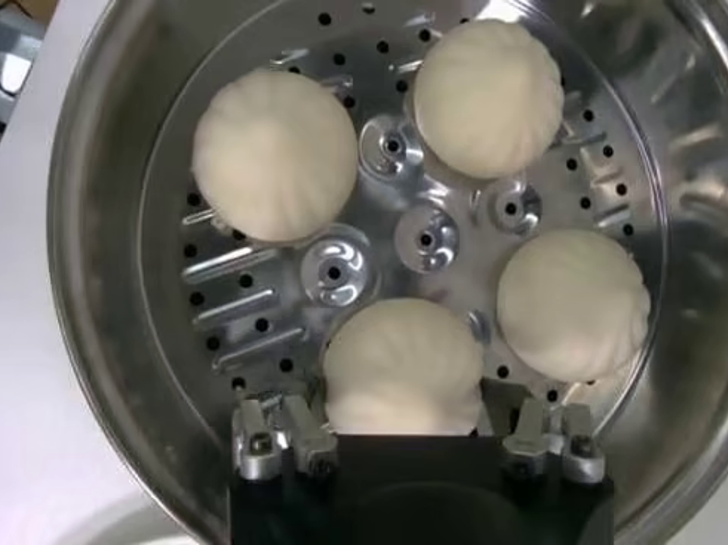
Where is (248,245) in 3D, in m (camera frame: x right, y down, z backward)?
(-0.056, -0.013, -0.240)

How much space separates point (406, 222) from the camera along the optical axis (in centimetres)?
25.3

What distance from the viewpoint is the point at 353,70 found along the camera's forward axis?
0.251 metres

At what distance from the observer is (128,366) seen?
185mm

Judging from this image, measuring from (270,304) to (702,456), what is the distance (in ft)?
0.670

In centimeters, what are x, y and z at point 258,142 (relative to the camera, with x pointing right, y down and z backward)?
(-4.3, -5.4, -20.3)

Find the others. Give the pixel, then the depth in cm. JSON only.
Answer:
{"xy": [275, 154], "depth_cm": 20.4}

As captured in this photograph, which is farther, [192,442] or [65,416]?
[65,416]

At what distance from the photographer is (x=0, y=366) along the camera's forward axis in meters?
0.360

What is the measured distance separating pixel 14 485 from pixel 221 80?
0.329m

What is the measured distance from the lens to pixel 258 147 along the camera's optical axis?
20.3 cm

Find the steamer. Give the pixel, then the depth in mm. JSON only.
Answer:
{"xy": [95, 178], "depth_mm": 179}

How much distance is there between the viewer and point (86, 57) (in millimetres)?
172

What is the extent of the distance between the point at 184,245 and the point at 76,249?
0.068 meters

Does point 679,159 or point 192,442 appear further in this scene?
point 679,159

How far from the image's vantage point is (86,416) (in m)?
0.365

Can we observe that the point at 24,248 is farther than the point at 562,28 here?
Yes

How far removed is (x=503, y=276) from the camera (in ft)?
0.826

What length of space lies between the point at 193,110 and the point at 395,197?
0.106m
